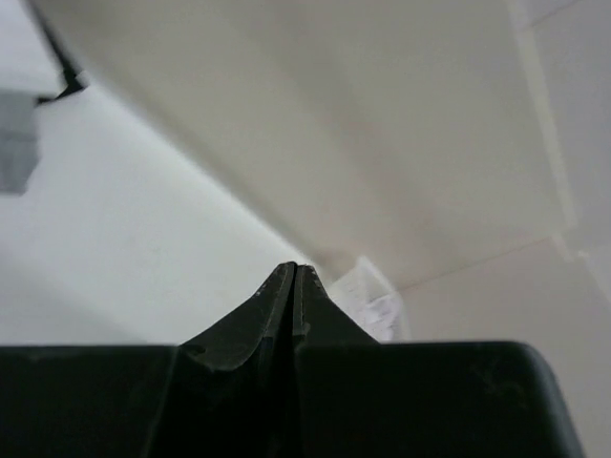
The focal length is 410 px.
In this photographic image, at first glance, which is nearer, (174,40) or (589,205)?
(174,40)

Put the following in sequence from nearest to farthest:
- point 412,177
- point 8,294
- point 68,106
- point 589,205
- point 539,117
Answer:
1. point 8,294
2. point 68,106
3. point 539,117
4. point 412,177
5. point 589,205

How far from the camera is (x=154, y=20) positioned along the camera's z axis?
0.549 m

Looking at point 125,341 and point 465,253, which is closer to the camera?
point 125,341

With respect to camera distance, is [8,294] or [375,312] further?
[375,312]

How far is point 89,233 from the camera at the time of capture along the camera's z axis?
18.69 inches

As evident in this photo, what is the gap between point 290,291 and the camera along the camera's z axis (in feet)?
0.367

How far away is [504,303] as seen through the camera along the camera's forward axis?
3.087 ft

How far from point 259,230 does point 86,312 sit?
0.404m

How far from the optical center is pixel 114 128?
0.573 meters

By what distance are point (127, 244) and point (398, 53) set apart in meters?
0.461

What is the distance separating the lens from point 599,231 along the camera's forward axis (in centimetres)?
93.1

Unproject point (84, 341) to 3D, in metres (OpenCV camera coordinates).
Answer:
(-0.228, 0.117, 0.420)

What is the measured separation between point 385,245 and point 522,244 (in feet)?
1.079

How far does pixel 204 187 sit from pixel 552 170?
0.657 m

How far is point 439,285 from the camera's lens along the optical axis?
3.474 ft

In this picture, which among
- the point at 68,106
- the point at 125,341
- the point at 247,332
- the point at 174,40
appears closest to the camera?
the point at 247,332

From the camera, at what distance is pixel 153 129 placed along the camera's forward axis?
25.38 inches

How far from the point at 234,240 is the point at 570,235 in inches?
30.02

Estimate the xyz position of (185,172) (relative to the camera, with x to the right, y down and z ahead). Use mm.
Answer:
(-197, -92, 672)

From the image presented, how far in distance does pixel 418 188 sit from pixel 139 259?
21.23 inches

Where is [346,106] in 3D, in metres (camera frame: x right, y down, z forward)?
(0.067, -0.198, 0.663)

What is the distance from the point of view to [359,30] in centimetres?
56.8
